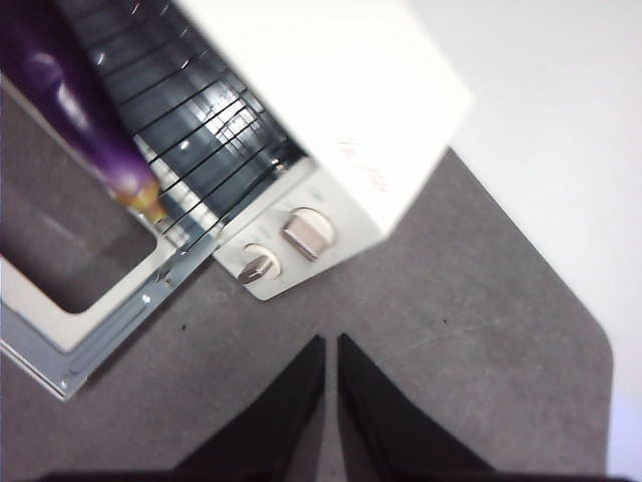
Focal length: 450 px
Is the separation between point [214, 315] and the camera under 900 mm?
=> yes
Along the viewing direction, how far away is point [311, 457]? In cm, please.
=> 9.2 cm
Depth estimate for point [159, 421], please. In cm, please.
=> 35.9 cm
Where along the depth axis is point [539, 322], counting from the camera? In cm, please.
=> 71.9 cm
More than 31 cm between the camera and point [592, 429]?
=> yes
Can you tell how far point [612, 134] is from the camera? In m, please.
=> 0.620 m
